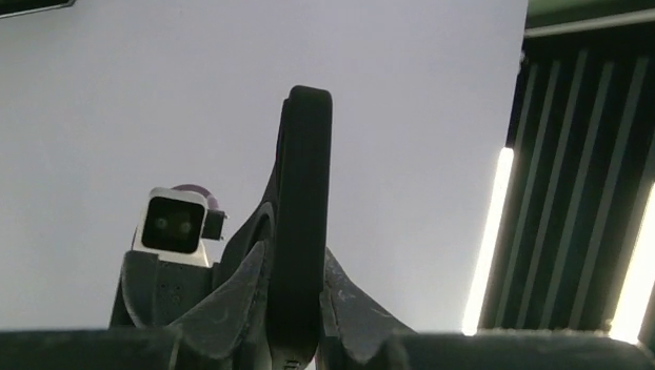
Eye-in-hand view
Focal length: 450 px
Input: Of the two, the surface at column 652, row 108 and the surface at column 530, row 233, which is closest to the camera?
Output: the surface at column 652, row 108
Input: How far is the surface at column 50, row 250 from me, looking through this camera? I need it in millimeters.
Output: 706 mm
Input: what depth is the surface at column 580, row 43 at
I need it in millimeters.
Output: 2174 mm
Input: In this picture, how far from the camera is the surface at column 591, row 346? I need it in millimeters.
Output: 35 mm
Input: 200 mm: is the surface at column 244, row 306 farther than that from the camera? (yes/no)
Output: no
